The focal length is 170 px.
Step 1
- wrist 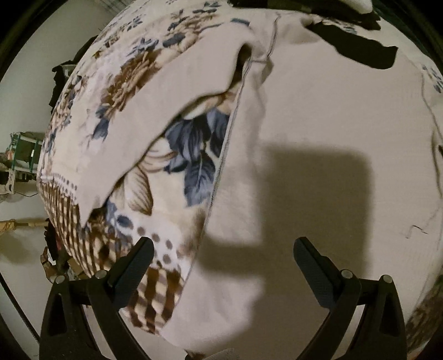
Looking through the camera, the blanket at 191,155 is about 17 cm away.
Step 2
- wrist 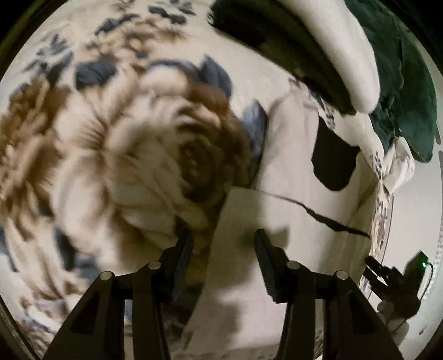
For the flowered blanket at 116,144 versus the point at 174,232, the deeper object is the point at 174,232.
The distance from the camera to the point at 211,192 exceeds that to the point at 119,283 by 8 cm.
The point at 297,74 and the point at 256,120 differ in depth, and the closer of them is the point at 256,120.
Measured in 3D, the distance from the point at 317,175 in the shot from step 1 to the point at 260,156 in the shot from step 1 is 6 cm.
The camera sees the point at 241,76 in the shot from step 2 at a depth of 18 cm.
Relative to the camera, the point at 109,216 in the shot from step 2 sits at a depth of 11 cm.
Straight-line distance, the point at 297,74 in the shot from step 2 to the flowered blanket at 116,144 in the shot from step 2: 26 cm.
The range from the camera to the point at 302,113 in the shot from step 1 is 15 cm.
